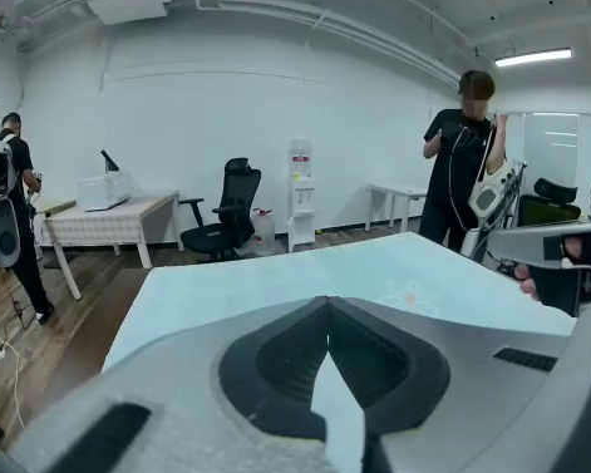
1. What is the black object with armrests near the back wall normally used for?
Sitting on
2. Check which of pixel (423,228) and pixel (345,109) is farther from the camera.
pixel (345,109)
3. Could you estimate how far the cloth at (289,277) is from the camera? Round it.
approximately 0.5m
4. Tell me how far into the scene pixel (360,97) sits, measured from the camera. Round it.
approximately 2.1m
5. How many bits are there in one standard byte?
Eight
6. How far from the camera would you say pixel (365,255) is? Round it.
approximately 0.6m
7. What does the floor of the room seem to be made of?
It seems to be made of wood or wood-look planks.
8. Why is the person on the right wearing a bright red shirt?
They aren't; the shirt is black.
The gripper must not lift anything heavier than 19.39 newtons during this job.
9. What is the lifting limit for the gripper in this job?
19.39 newtons
